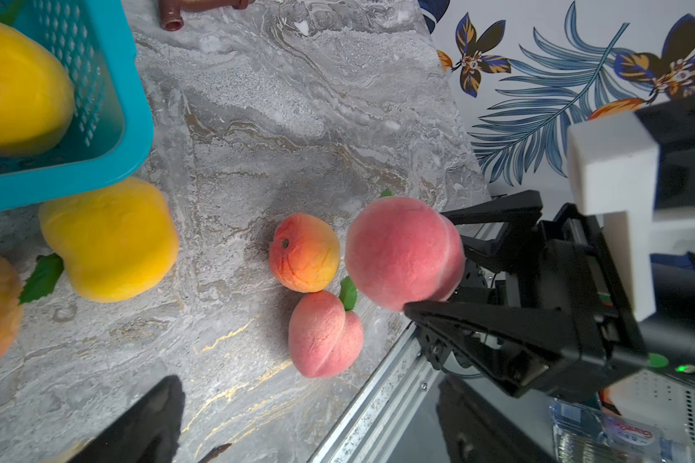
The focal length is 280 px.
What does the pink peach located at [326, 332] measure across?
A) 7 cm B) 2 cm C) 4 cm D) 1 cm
A)

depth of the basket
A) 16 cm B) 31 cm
A)

